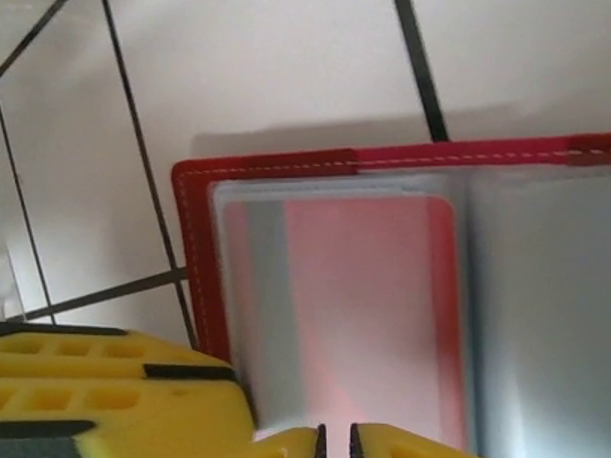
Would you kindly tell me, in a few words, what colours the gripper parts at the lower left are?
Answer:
Yellow and black
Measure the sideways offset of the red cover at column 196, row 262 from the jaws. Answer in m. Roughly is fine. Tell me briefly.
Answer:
0.04 metres left, approximately.
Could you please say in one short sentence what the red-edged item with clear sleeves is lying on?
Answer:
The red-edged item is lying on the floor.
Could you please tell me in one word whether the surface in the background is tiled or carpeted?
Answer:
Tiled
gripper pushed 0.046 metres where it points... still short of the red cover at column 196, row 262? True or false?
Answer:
true
